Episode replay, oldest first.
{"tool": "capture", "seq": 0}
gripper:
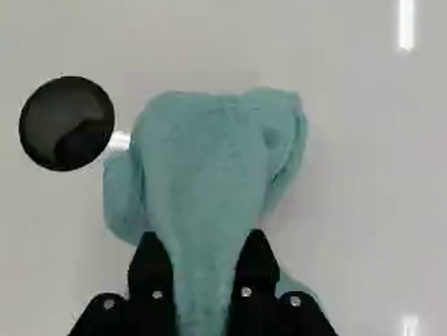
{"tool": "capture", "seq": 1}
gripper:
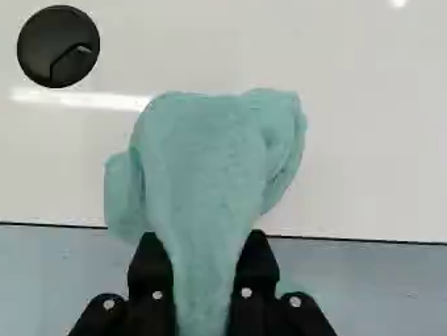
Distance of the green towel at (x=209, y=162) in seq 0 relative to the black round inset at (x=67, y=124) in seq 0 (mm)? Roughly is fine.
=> The black round inset at (x=67, y=124) in seq 0 and the green towel at (x=209, y=162) in seq 0 sit about 199 mm from each other.
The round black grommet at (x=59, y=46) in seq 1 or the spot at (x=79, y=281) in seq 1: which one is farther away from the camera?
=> Of the pair the round black grommet at (x=59, y=46) in seq 1 and the spot at (x=79, y=281) in seq 1, the one farther out is the spot at (x=79, y=281) in seq 1.
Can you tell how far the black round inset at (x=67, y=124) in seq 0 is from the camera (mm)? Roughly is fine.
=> The z-distance from the camera to the black round inset at (x=67, y=124) in seq 0 is 274 mm.
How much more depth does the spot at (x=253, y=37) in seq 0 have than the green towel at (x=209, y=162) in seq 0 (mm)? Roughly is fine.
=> The distance from the camera to the spot at (x=253, y=37) in seq 0 minus the distance to the green towel at (x=209, y=162) in seq 0 comes out to 159 mm.
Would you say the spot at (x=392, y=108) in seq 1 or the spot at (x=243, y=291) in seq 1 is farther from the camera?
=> Of the spot at (x=392, y=108) in seq 1 and the spot at (x=243, y=291) in seq 1, the more distant from the viewpoint is the spot at (x=392, y=108) in seq 1.
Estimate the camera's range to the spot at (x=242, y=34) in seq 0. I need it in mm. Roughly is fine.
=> The spot at (x=242, y=34) in seq 0 is at a depth of 291 mm.
